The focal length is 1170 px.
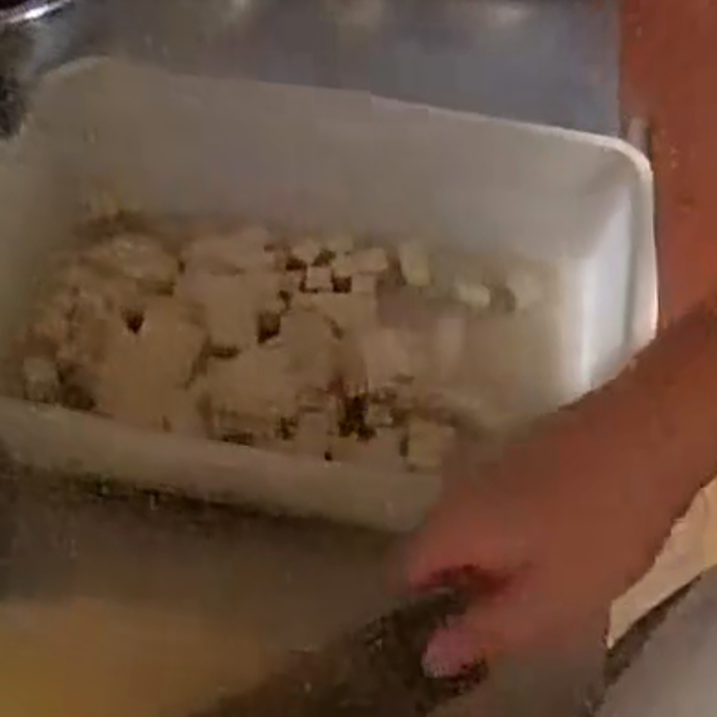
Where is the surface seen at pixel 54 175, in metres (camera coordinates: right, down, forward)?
(-0.201, -0.121, 0.781)

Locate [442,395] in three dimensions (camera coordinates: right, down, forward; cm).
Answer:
(5.3, 2.3, 73.1)

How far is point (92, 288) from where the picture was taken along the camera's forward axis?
30.35 inches

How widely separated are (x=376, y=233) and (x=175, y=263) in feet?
0.463

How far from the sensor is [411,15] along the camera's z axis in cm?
112.8

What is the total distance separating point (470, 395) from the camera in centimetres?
73.2

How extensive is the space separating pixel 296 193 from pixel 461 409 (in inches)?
7.62

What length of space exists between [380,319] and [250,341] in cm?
9.0

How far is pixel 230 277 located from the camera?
2.427 ft

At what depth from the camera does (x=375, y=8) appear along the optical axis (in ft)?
3.654

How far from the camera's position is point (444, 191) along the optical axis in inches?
31.58

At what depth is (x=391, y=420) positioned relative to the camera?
71.5 centimetres

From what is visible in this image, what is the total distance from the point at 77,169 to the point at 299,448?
24.9cm

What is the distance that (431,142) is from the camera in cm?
76.6

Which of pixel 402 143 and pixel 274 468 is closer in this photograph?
pixel 274 468

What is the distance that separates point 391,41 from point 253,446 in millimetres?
603

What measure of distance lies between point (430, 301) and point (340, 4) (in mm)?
448

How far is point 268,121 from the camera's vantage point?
29.93 inches

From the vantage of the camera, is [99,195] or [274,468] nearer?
[274,468]

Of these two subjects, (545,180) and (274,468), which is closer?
(274,468)

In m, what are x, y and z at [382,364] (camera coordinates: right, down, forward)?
(0.015, 0.004, 0.737)
